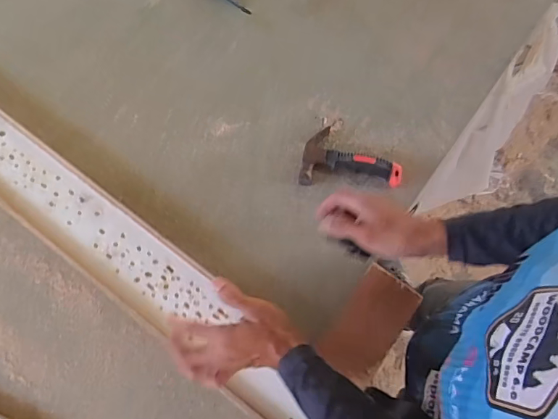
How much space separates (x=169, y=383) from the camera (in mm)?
603

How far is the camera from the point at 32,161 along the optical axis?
69.7cm

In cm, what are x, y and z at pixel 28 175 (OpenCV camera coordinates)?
(-39.2, -5.4, 69.0)

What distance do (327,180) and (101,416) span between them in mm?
467

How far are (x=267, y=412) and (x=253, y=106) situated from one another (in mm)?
483

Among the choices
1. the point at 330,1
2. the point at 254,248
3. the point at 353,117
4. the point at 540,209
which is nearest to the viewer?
the point at 540,209

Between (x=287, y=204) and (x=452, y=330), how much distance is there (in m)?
0.296

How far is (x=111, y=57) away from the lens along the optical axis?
2.520 feet

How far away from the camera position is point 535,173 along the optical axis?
1526 millimetres

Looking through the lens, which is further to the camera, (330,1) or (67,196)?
(330,1)

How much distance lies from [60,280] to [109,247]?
0.088m

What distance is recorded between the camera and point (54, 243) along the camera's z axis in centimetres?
64.7

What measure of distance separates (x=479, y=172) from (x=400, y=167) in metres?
0.780

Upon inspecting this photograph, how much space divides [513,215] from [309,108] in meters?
0.381

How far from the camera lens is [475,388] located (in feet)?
1.258

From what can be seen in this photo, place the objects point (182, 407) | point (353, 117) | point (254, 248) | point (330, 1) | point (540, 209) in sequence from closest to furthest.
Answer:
point (540, 209) < point (182, 407) < point (254, 248) < point (353, 117) < point (330, 1)

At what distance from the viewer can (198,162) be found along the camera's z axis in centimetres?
71.2

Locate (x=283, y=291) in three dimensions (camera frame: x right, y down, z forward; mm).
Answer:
(7, 122, 657)

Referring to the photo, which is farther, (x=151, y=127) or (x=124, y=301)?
(x=151, y=127)

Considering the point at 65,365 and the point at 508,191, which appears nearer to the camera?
the point at 65,365

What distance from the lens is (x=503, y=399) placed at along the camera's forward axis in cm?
33.3

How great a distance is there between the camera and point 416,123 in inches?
29.40

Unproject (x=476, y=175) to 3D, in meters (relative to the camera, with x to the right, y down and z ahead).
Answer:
(0.597, -0.102, 1.332)
